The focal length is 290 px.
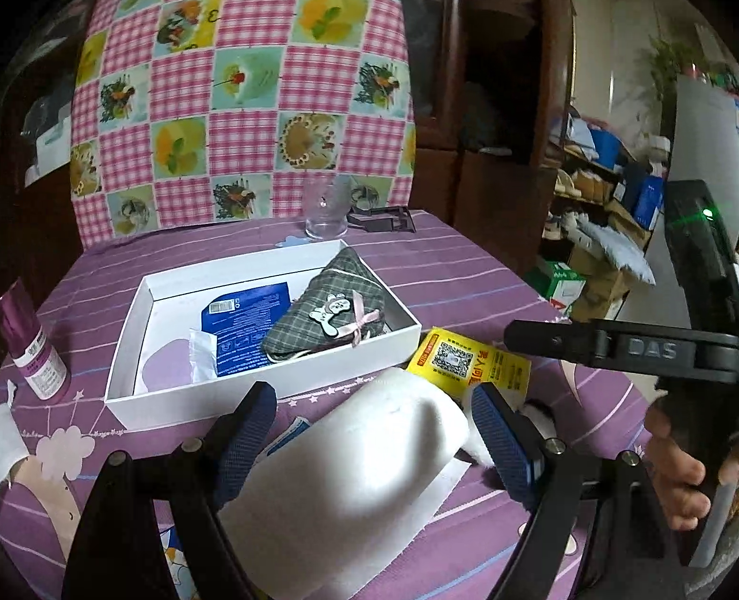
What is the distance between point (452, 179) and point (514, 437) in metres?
0.681

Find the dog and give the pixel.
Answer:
(538, 416)

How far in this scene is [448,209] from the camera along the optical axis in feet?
2.269

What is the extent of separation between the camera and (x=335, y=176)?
54.5cm

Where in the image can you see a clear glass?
(325, 211)

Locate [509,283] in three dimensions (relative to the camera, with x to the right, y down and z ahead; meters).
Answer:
(0.202, -0.024, 0.389)

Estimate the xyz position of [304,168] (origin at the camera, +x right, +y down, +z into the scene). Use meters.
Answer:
(-0.125, -0.253, 0.514)

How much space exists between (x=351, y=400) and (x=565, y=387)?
218 mm

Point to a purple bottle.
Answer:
(32, 349)

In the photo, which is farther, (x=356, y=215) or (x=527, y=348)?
(x=356, y=215)

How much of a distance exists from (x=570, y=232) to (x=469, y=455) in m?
1.202

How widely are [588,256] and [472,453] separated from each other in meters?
1.151

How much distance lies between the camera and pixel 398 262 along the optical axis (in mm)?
420

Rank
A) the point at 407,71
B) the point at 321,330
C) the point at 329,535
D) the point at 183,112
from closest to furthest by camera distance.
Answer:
the point at 329,535 < the point at 321,330 < the point at 183,112 < the point at 407,71

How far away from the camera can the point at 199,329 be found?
0.898 ft

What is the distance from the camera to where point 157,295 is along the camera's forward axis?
301 millimetres

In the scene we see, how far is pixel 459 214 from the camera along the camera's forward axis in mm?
692

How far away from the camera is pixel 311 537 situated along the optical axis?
0.302 ft

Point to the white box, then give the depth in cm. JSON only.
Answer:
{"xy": [318, 370], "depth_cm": 21.3}

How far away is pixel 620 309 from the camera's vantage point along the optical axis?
1146mm

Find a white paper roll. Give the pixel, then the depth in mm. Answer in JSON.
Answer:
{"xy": [366, 463], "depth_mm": 120}

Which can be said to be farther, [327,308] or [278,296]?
[278,296]

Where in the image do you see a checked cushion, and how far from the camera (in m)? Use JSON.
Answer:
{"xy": [318, 324], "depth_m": 0.215}
